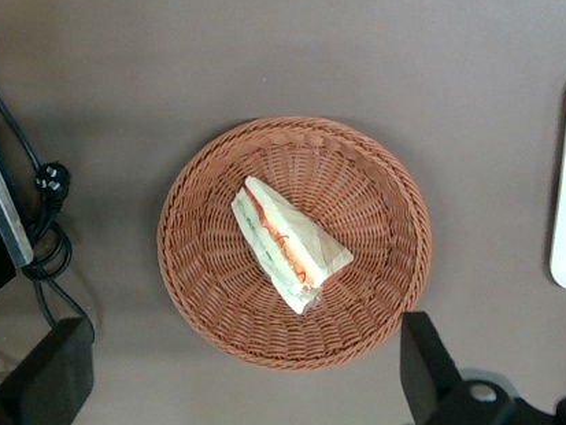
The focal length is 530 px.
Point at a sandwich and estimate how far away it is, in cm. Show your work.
Location: (298, 252)
Endpoints: (259, 262), (303, 214)
Apparent size = √((303 - 259)² + (262 - 214)²) = 65 px
True size ≈ 6.7 cm
Depth = focal length · true size / apparent size = 530 · 6.7 / 65 = 54.6 cm
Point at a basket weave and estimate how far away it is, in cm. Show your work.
Location: (336, 174)
Endpoints: (158, 243), (431, 243)
Apparent size = 431 - 158 = 273 px
True size ≈ 29.1 cm
Depth = focal length · true size / apparent size = 530 · 29.1 / 273 = 56.5 cm
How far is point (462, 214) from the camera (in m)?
0.617
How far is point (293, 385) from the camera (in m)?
0.666
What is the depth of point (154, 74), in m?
0.578
